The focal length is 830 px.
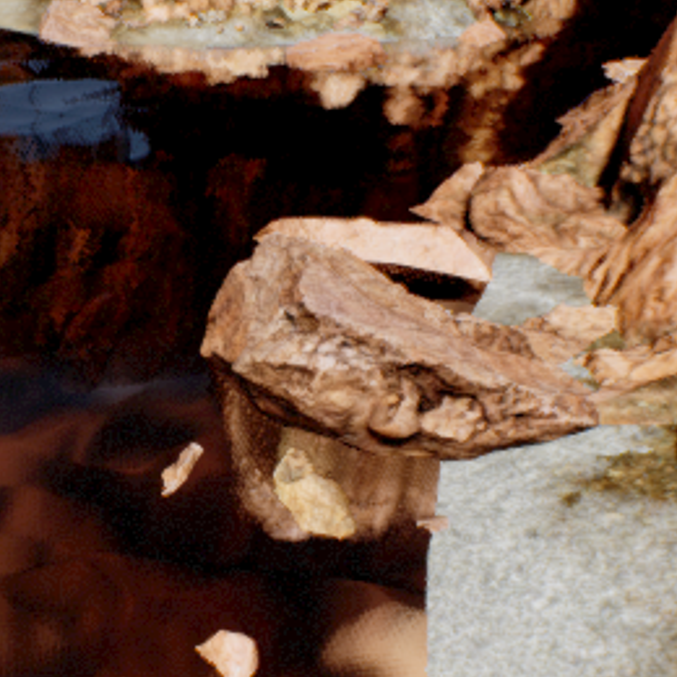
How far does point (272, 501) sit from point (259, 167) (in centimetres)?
1333

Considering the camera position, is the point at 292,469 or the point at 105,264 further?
the point at 105,264

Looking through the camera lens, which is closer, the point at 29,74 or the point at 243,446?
the point at 243,446

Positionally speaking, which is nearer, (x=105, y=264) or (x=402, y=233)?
(x=105, y=264)

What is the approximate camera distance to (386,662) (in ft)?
30.4

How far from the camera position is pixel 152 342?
14.2 meters

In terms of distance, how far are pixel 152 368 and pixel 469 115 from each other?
18936mm

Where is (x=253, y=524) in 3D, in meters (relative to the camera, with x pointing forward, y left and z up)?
(10.71, 1.14, -2.40)

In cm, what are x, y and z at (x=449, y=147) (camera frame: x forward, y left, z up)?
(2589, -299, 563)

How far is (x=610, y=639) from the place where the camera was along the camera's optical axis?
959 cm

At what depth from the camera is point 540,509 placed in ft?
37.4

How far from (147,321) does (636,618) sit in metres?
8.89

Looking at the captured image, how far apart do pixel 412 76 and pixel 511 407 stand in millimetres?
23992

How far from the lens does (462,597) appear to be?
33.4 feet

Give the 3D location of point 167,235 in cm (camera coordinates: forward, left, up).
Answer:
(1809, 383, 228)

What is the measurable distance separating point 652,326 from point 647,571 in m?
5.18

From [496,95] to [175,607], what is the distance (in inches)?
1039

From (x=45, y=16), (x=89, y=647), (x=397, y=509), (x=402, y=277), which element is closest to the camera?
(x=89, y=647)

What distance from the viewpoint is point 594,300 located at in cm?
1646

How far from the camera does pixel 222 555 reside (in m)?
10.1

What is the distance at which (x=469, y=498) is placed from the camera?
1173cm

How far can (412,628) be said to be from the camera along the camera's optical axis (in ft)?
32.0

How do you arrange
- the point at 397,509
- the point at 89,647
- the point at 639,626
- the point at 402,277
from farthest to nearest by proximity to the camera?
the point at 402,277 > the point at 397,509 > the point at 639,626 > the point at 89,647
